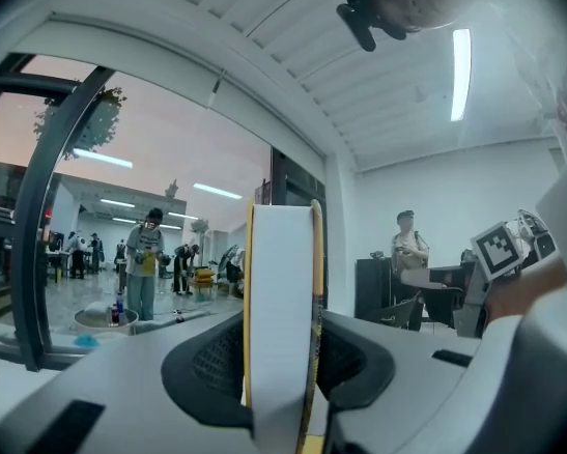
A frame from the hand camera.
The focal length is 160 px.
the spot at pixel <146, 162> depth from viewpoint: 0.75m
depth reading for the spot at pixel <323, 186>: 2.27m
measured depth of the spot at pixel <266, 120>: 1.43m
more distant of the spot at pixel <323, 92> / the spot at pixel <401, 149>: the spot at pixel <401, 149>
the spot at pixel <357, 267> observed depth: 2.24m
